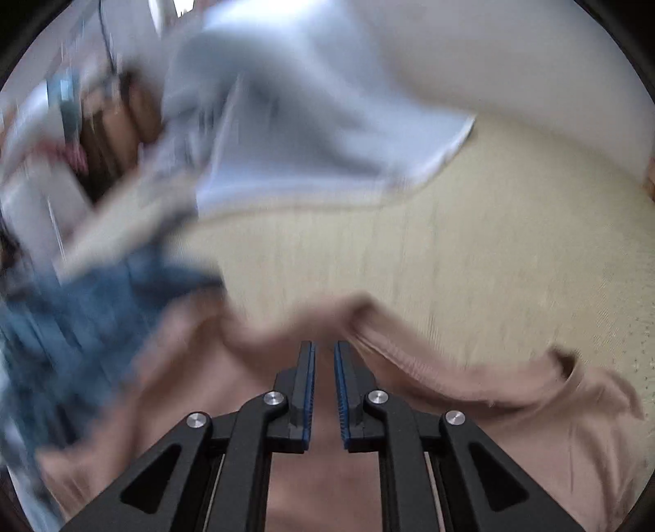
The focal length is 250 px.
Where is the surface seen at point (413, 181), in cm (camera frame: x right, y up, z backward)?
(11.1, 12.5, -27.8)

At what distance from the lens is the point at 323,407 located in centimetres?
13.6

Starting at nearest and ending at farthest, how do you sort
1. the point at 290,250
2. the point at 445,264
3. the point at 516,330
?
the point at 516,330 → the point at 445,264 → the point at 290,250

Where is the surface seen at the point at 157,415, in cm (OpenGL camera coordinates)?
(-11.5, -9.2, -13.0)

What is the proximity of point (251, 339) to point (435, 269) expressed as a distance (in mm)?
160

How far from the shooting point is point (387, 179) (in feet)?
0.927

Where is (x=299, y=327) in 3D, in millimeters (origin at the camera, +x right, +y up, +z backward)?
(-15, -29, -160)

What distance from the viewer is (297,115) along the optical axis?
0.342 m

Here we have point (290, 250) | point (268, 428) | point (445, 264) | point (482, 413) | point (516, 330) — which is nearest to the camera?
point (268, 428)

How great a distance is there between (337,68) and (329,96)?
3.15 inches

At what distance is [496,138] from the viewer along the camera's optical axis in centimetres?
36.8

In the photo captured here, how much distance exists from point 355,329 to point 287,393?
8.7cm

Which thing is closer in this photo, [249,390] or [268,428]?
[268,428]

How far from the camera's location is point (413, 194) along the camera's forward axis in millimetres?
272

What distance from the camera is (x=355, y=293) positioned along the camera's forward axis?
0.203 m

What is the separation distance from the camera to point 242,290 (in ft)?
0.734

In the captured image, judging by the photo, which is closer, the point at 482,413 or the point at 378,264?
the point at 482,413

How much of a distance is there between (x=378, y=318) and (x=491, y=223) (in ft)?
0.605

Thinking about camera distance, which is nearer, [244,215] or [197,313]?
[197,313]

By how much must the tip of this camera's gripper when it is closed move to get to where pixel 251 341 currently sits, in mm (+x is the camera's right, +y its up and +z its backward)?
(-47, -1, -26)

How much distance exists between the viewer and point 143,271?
0.642 ft

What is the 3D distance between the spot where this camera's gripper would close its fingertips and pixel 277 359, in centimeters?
3.9

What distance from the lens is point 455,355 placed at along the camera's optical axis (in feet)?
0.514

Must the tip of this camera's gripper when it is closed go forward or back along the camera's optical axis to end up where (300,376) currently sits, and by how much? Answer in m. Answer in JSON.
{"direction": "back", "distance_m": 0.042}

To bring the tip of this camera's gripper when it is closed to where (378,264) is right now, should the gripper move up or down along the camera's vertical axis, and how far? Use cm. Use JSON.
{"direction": "up", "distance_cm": 5.3}

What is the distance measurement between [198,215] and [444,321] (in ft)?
1.076

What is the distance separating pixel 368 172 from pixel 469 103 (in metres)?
0.600
